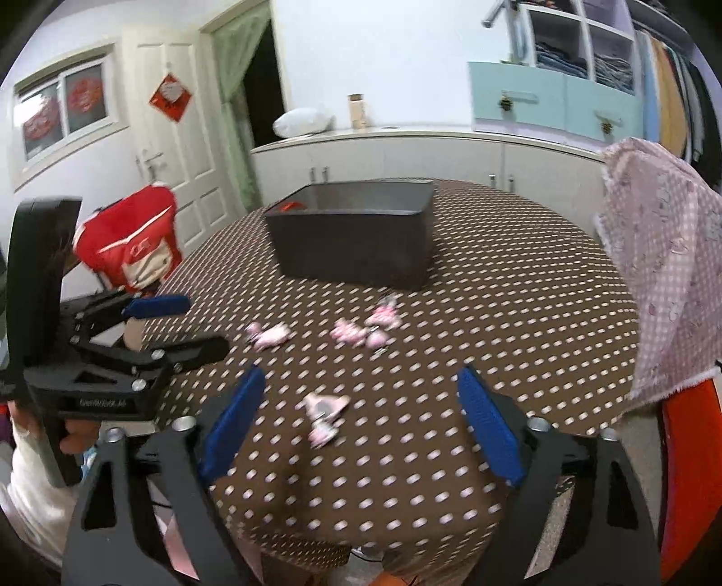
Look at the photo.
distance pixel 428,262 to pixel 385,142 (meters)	0.88
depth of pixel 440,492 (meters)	0.10
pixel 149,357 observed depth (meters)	0.11
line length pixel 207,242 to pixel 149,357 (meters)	0.32
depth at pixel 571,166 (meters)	0.67
